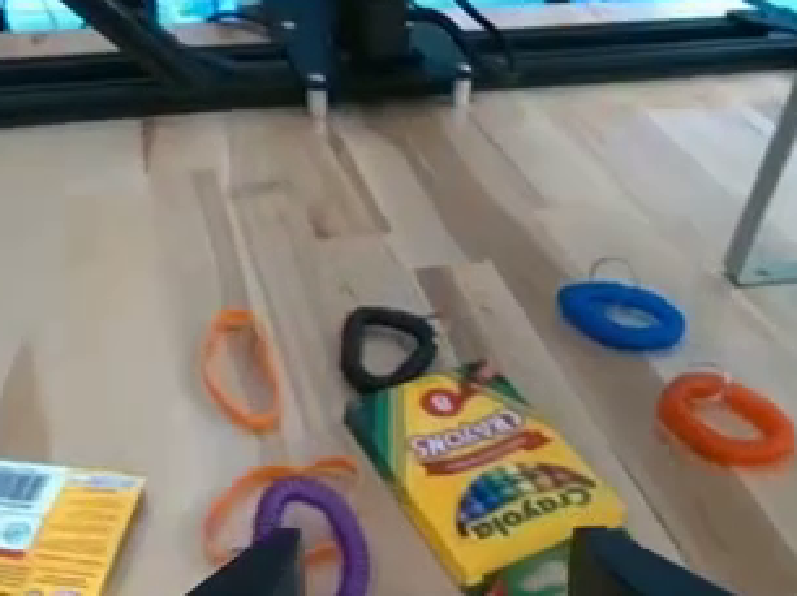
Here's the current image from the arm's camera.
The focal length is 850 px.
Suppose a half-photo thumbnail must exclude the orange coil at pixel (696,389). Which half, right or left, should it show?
left
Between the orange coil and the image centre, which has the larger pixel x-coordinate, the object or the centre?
the object
